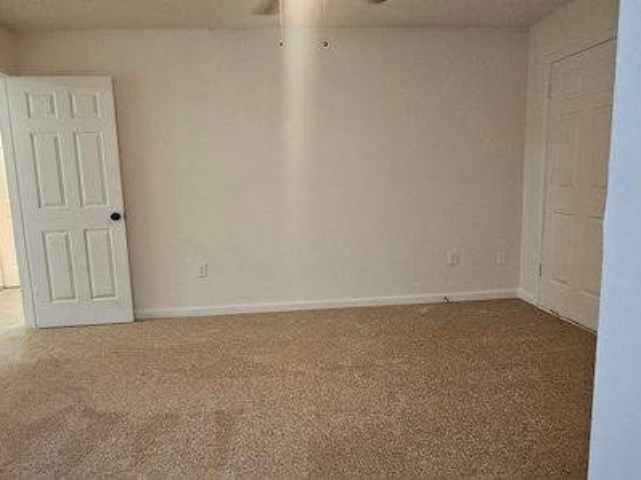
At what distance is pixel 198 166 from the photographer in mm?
3387

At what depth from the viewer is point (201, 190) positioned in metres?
3.42

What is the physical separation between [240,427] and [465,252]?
2.60 metres

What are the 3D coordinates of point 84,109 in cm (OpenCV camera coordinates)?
(-178, -98, 307)

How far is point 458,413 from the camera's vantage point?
211 cm

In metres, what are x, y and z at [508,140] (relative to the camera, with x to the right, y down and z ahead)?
(1.60, -0.86, 3.70)

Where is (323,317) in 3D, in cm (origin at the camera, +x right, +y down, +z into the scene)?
(2, 64, 349)

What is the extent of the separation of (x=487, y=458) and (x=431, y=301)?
2.09 metres

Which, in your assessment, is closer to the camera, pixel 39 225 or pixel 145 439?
pixel 145 439

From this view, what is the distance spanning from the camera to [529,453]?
1825 mm

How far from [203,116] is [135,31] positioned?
79cm

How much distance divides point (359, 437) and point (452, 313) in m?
1.88

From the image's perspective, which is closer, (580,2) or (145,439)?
(145,439)

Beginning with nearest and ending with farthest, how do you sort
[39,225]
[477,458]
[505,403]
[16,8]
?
[477,458] → [505,403] → [16,8] → [39,225]

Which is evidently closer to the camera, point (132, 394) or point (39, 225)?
point (132, 394)

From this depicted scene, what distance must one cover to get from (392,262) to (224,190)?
159 cm

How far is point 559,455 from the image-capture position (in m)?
1.82

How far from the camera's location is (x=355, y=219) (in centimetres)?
364

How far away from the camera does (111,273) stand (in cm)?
332

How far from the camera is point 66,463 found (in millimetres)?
1742

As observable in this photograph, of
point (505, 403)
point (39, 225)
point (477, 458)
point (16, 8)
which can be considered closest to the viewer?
point (477, 458)

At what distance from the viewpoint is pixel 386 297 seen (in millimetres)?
3782

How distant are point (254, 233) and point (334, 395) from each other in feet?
5.53
